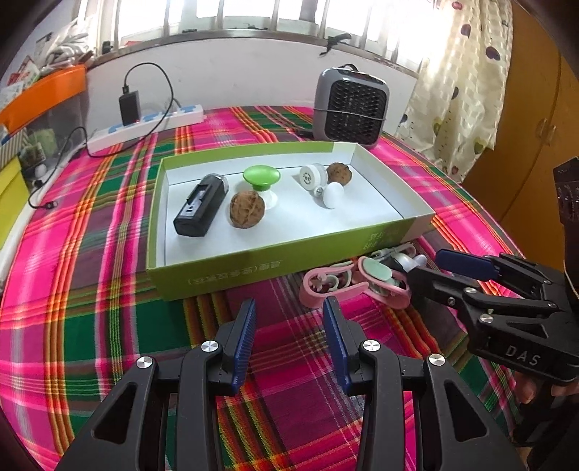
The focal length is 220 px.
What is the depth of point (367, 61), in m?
0.473
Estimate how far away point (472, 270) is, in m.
0.132
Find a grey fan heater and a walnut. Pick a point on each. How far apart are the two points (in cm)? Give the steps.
Grey fan heater: pixel (350, 105), depth ~ 27.1 cm
Walnut: pixel (248, 207), depth ~ 16.6 cm
Gap across the image ~ 21.4 cm
Depth gap = 27.1 - 16.6 = 10.5 cm
Total distance = sqrt(gap across the image**2 + depth gap**2) = sqrt(21.4**2 + 10.5**2) = 23.8 cm
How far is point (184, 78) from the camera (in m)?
0.392
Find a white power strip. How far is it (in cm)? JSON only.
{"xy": [190, 115], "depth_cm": 34.4}
